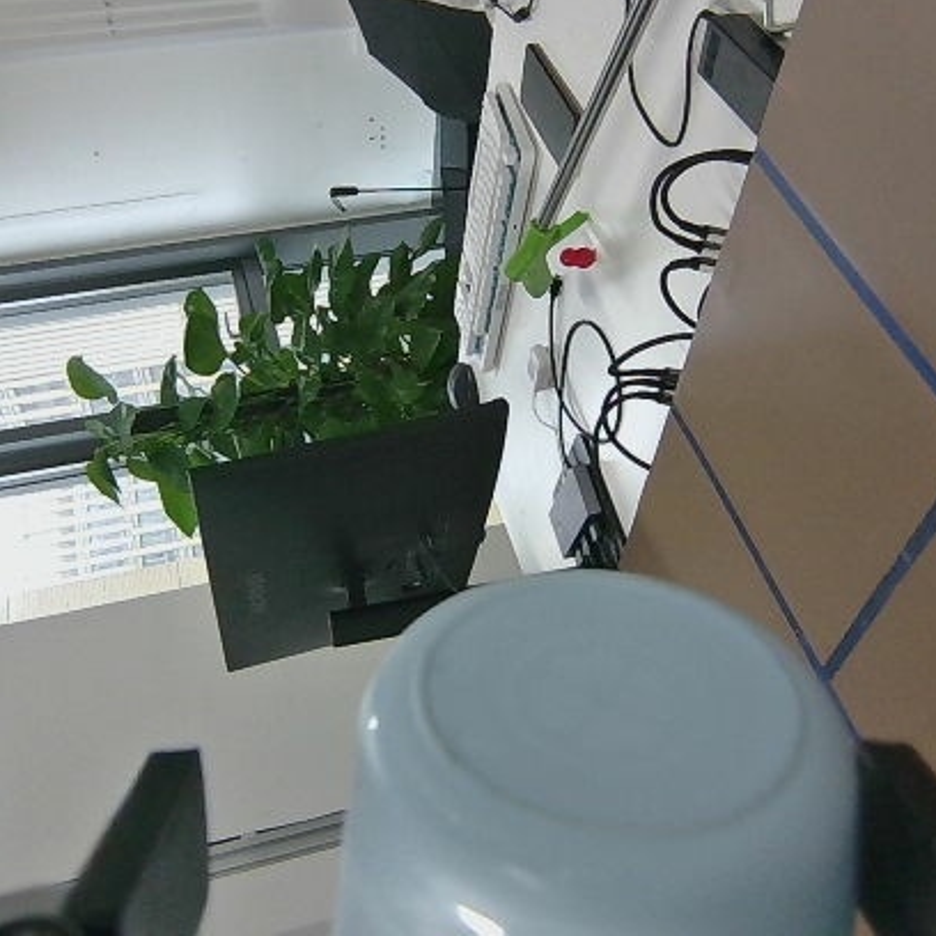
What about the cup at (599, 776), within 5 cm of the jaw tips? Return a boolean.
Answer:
true
